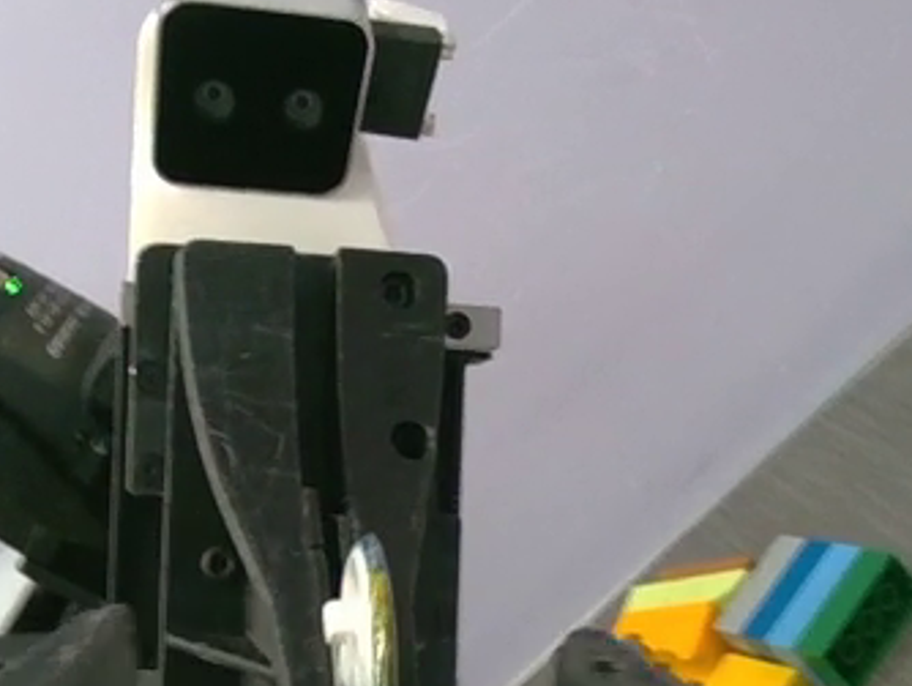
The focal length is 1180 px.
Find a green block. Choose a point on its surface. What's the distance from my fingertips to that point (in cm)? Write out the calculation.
Where the fingertips would meet: pixel (337, 651), depth ≈ 14.9 cm
Green block: pixel (864, 616), depth ≈ 55.6 cm
Ahead = object depth − fingertip depth = 55.6 − 14.9 = 40.7 cm
Right of the fingertips ≈ 24.1 cm
Down from the fingertips ≈ 3.0 cm
Total distance = √(ahead² + right² + down²) = √(40.7² + 24.1² + 3.0²) = 47.4 cm
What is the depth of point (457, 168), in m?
0.726
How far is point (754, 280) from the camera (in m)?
0.782
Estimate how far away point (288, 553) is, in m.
0.193
